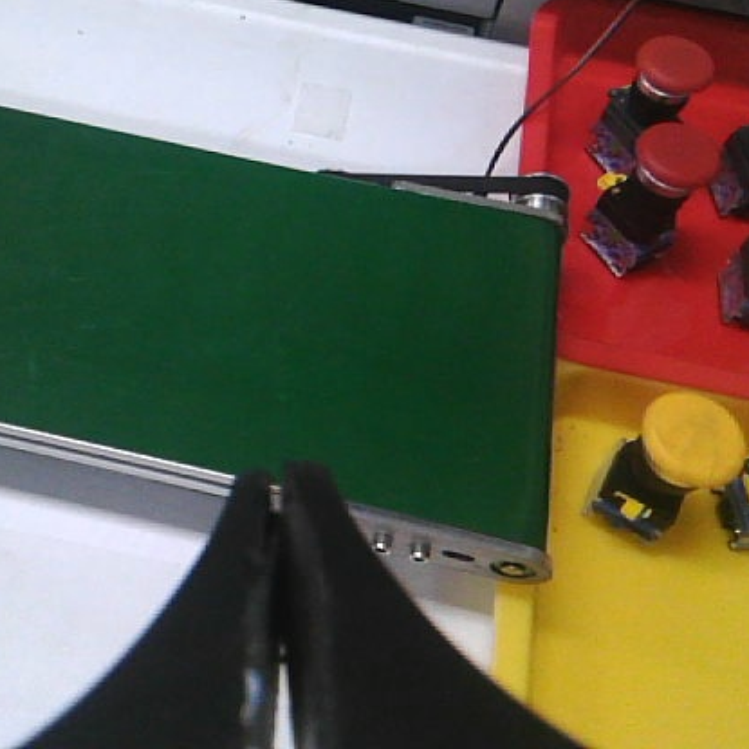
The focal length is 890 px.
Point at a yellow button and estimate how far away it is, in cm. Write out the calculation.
Position in the image: (695, 441)
Edges: (643, 439), (744, 439)
Span in the image = 744 - 643 = 101 px
Actual span: about 3.7 cm
Depth = focal length * actual span / span in the image = 890 * 3.7 / 101 = 32.6 cm
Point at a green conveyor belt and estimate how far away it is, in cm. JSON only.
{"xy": [213, 311], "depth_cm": 35.8}
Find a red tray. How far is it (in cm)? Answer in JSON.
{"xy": [647, 323], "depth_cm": 44.6}
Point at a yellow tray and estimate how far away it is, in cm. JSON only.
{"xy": [683, 639], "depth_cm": 36.4}
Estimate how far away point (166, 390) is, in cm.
33.8
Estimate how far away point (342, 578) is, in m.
0.084
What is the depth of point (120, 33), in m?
0.540
